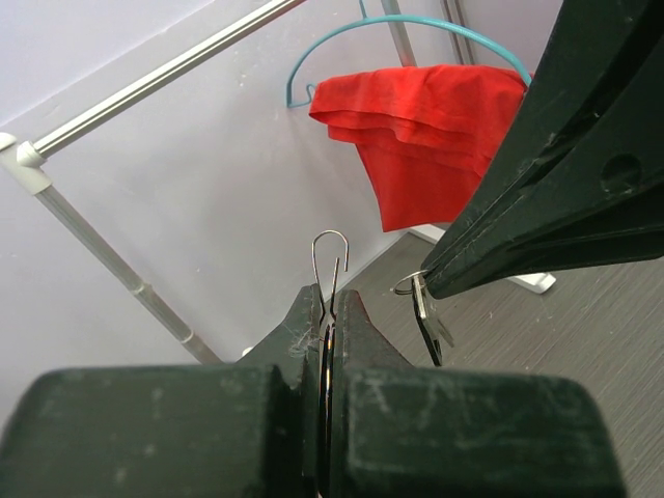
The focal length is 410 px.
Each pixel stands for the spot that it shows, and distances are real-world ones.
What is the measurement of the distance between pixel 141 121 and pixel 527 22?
0.683m

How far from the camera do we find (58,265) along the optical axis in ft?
2.093

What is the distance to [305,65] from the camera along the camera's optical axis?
721mm

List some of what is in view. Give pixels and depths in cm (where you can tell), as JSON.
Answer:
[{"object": "thin silver keyring", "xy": [329, 263]}, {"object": "key", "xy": [425, 316], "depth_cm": 15.4}]

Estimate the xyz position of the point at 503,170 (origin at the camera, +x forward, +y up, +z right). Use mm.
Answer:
(116, 23, 49)

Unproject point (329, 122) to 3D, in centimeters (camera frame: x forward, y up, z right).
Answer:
(67.4, 21.3, -0.5)

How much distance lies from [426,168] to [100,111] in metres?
0.459

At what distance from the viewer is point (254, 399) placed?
1.41 inches

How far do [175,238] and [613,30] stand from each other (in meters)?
0.717

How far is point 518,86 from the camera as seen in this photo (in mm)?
481

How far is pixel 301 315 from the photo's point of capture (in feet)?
0.370

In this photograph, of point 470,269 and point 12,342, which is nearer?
point 470,269

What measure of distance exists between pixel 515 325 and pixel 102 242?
595mm

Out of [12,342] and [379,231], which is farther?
[379,231]

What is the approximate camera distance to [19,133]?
56.4 cm

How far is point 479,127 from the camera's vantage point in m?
0.529

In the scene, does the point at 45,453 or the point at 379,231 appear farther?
the point at 379,231

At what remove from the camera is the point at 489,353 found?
24.59 inches
